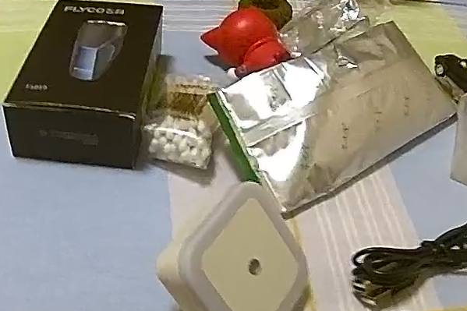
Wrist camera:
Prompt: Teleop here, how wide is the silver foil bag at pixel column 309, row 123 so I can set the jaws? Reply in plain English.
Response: Probably around 81 millimetres.

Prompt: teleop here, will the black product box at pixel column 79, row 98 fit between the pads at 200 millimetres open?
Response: Yes.

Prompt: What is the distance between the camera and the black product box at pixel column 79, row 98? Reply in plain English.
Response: It's 327 millimetres away.

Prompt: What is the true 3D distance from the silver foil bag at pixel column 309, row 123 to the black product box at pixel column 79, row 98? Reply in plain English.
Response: I'd say 135 millimetres.

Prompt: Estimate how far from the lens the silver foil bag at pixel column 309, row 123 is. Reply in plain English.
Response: It's roughly 338 millimetres from the lens.

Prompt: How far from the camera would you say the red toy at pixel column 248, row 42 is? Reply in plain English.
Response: Around 405 millimetres.

